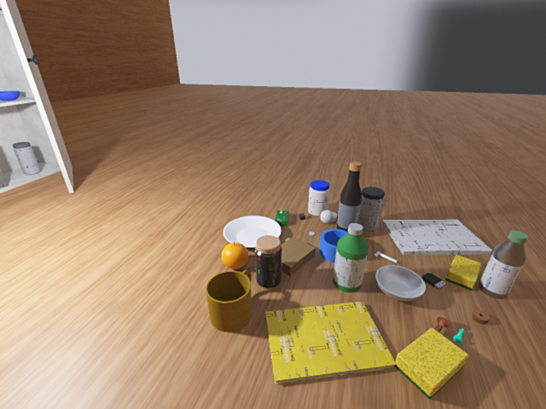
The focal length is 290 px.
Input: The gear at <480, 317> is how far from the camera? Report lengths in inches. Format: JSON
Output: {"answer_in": 23.3}
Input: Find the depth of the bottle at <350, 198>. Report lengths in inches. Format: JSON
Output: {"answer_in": 31.3}
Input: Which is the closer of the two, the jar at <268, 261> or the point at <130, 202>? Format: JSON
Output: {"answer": "jar at <268, 261>"}
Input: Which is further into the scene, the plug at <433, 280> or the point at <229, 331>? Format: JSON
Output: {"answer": "plug at <433, 280>"}
